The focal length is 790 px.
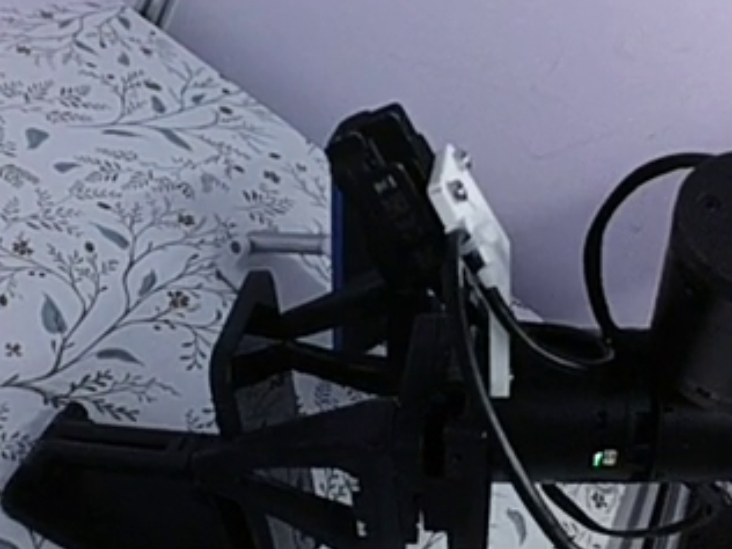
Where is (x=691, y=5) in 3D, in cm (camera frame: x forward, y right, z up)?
(61.0, 27.8, 22.9)

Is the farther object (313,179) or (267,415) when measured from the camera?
(313,179)

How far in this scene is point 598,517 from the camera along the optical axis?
524mm

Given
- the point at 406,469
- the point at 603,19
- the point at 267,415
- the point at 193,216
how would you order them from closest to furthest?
the point at 406,469
the point at 267,415
the point at 193,216
the point at 603,19

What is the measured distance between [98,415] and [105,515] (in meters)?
0.08

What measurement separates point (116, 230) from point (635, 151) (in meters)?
0.45

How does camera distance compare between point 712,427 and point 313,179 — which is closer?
point 712,427

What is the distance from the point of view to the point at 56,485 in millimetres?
333

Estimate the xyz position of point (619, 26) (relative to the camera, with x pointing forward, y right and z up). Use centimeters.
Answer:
(64.6, 22.2, 21.7)

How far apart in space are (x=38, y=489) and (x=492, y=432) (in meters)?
0.22

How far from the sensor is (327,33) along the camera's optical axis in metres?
0.78

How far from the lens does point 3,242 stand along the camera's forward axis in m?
0.46

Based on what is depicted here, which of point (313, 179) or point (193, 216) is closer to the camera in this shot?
point (193, 216)

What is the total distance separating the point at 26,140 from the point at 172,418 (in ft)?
0.86

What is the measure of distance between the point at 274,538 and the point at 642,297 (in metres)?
0.51

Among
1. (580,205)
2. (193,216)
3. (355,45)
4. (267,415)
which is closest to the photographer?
(267,415)

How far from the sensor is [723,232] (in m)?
0.20

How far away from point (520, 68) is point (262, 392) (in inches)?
20.02

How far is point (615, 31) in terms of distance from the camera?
0.65m

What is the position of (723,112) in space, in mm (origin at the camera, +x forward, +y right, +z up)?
(625, 309, 139)

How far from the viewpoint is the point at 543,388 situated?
25.2cm

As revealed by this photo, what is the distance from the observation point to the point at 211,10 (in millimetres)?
838

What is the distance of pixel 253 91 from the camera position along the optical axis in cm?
84.3
